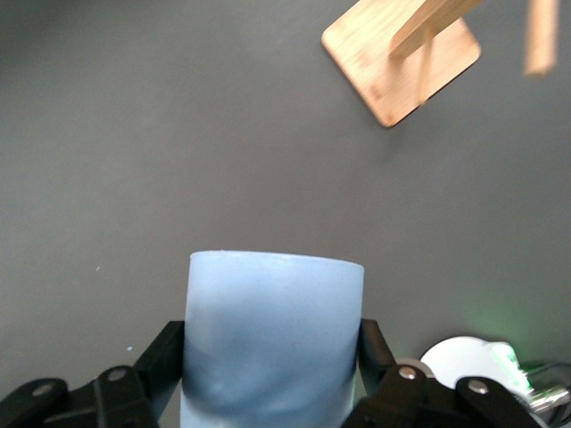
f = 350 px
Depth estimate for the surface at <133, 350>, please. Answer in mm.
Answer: Close to 592 mm.
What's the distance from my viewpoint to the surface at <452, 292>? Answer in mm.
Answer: Around 554 mm.
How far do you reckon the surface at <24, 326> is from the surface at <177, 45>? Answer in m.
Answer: About 0.533 m.
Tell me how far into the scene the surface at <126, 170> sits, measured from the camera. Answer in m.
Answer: The surface at <126, 170> sits about 0.525 m away.
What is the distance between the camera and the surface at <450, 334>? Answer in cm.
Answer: Maybe 57.0 cm.
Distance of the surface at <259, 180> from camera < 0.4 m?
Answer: Nope.
